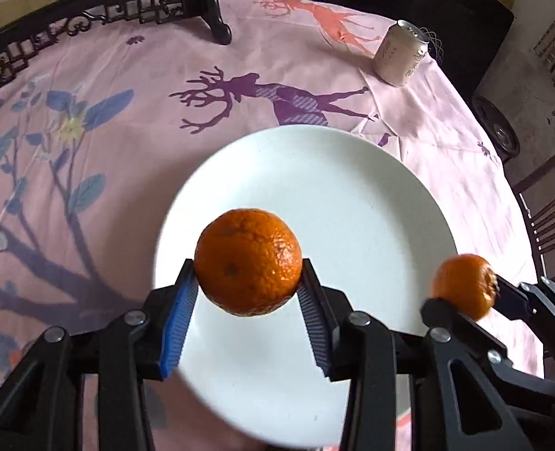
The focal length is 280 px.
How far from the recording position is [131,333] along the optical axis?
0.227ft

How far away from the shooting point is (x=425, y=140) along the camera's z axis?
1.012 ft

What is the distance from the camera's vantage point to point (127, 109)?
23.7 cm

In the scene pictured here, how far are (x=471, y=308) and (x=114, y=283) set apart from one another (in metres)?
0.228

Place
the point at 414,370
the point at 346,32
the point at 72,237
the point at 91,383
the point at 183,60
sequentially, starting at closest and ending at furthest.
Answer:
the point at 414,370 < the point at 91,383 < the point at 72,237 < the point at 183,60 < the point at 346,32

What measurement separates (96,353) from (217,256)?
0.057 metres

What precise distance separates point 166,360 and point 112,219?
172 millimetres

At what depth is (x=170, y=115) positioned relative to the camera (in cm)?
24.5

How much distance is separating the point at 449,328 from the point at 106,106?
1.100ft

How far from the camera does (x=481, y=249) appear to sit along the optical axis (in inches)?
10.86

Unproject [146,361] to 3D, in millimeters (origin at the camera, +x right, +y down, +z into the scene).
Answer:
(-34, 38, 63)

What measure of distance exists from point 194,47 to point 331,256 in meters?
0.301

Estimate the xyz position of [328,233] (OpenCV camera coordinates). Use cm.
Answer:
(4.3, 0.7, 23.4)

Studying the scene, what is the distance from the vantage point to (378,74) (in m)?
0.357

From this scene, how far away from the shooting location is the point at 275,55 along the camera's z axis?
322 mm

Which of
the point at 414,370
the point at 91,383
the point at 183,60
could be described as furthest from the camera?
the point at 183,60

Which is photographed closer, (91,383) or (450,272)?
(450,272)

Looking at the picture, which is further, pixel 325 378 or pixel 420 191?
pixel 420 191

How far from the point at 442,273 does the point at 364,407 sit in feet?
0.329

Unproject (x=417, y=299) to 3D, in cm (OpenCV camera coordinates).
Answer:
(12.9, 7.0, 23.1)

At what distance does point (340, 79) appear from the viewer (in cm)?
32.8

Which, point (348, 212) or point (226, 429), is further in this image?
point (348, 212)

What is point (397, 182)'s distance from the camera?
9.91 inches
